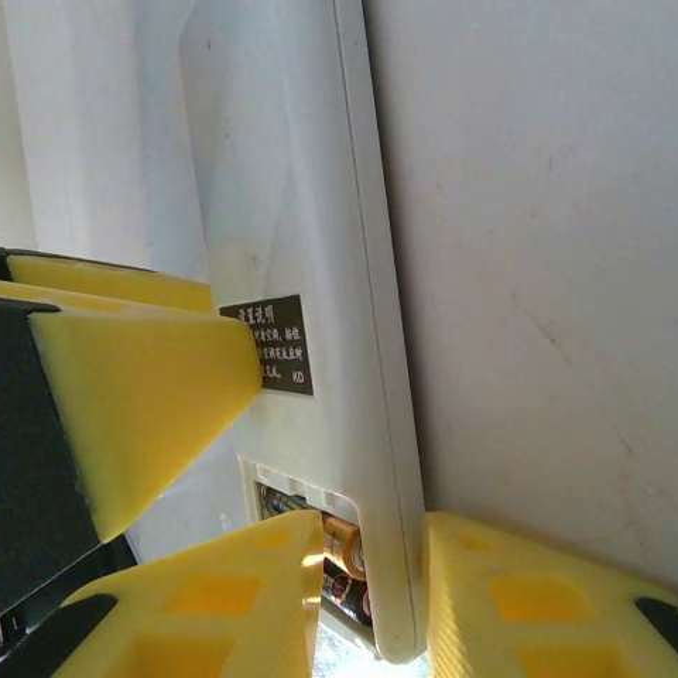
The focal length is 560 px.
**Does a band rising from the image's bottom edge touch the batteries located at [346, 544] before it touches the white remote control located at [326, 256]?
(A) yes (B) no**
(A) yes

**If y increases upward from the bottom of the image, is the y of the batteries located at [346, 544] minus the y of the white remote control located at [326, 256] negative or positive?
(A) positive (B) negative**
(B) negative

